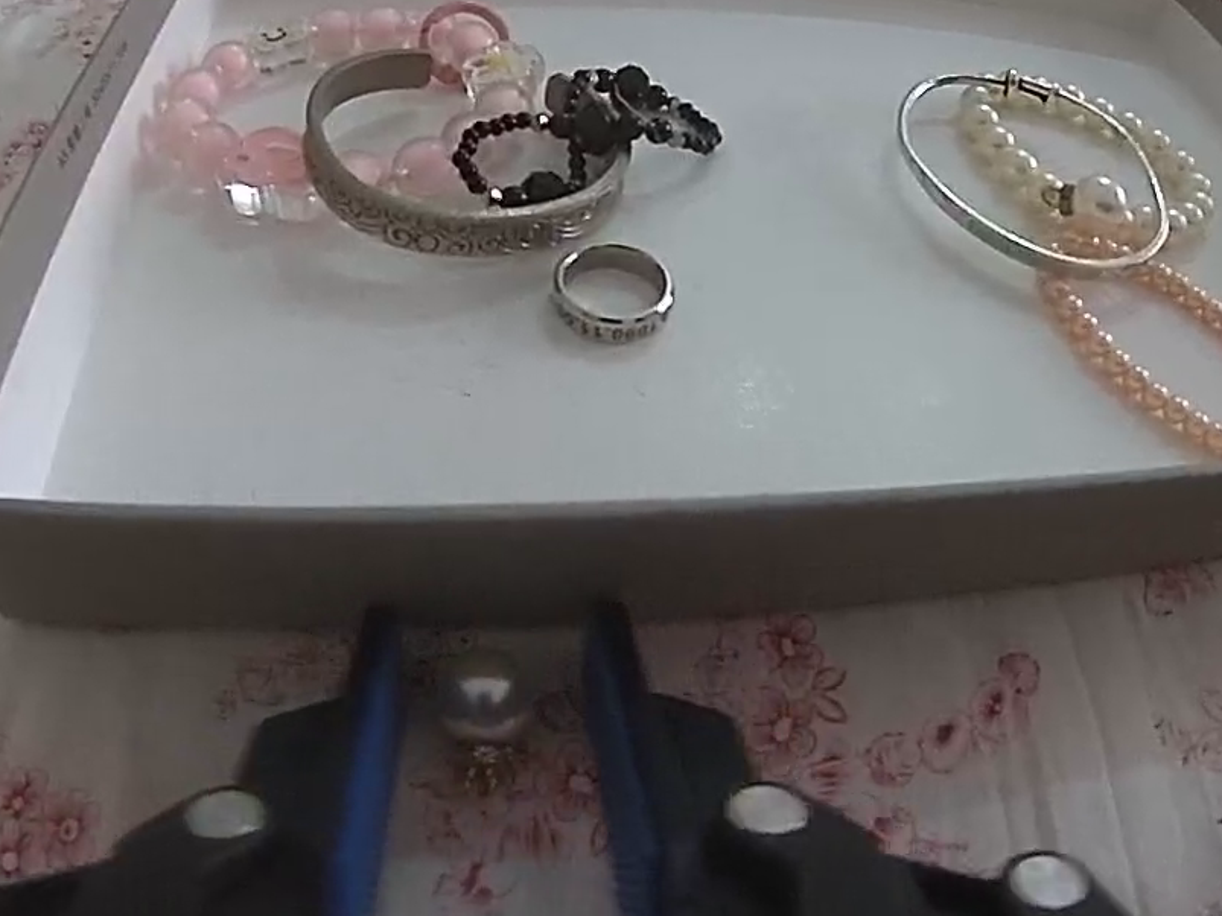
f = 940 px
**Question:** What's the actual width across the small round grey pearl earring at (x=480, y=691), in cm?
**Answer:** 1.2

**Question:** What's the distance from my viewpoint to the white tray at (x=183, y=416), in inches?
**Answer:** 6.1

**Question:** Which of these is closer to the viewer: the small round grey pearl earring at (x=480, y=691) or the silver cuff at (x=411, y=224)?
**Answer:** small round grey pearl earring

